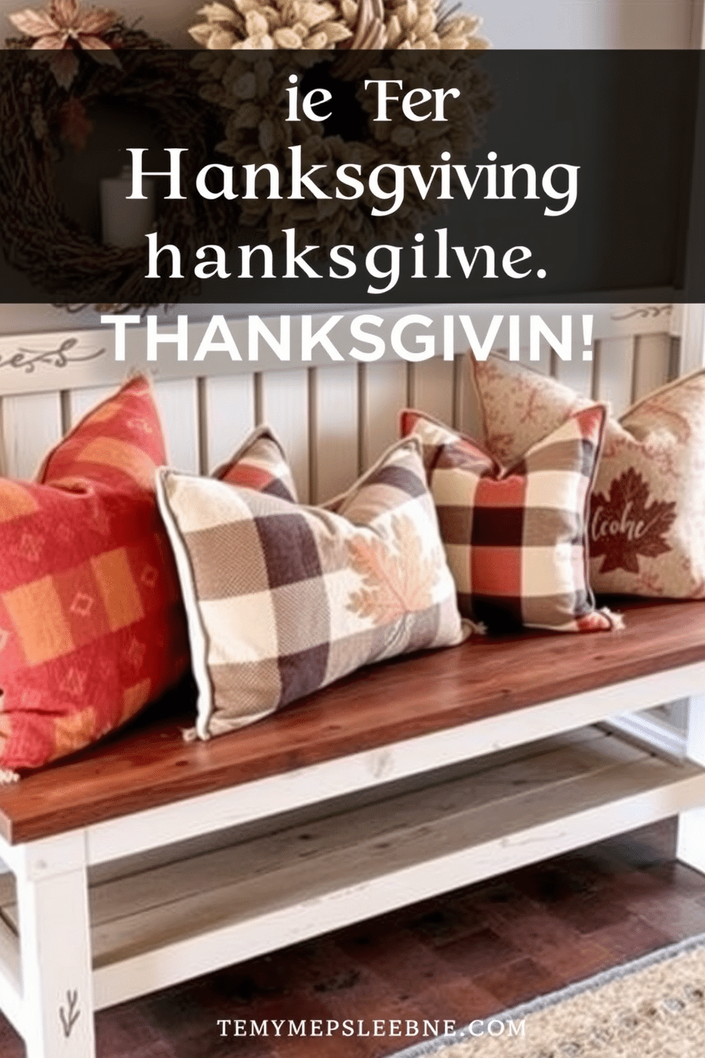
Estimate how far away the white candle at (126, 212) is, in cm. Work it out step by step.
Edges: (125, 165), (125, 247)
Actual span: about 12.4 cm
Span in pixels = 247 - 165 = 82 px
Focal length: about 1460 px
Distance = focal length * actual span / span in pixels = 1460 * 12.4 / 82 = 220.8 cm
